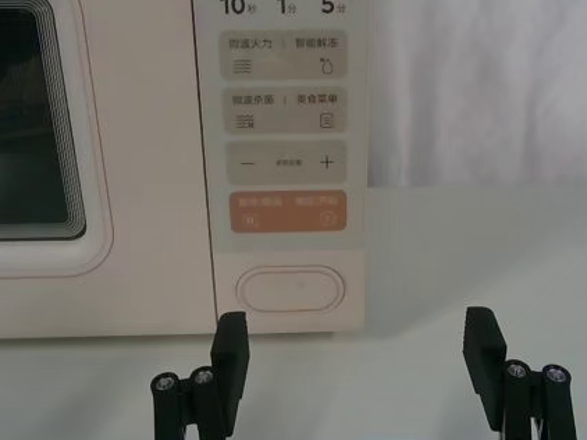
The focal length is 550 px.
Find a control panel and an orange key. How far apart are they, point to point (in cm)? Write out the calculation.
Control panel: pixel (277, 85), depth: about 25.6 cm
Orange key: pixel (287, 213), depth: about 27.7 cm
Gap in the image plane: about 6.2 cm
Depth gap = 27.7 - 25.6 = 2.1 cm
Distance = sqrt(gap in the image plane^2 + depth gap^2) = sqrt(6.2^2 + 2.1^2) = 6.5 cm
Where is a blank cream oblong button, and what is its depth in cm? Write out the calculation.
Position in the image: (291, 288)
Edges: (237, 290), (344, 287)
Size in pixels = sqrt((344 - 237)^2 + (290 - 287)^2) = 107 px
Physical size: about 5.7 cm
Depth = focal length * physical size / size in pixels = 550 * 5.7 / 107 = 29.3 cm
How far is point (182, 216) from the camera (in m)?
0.276
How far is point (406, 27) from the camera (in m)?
0.563
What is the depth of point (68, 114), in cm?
26.0
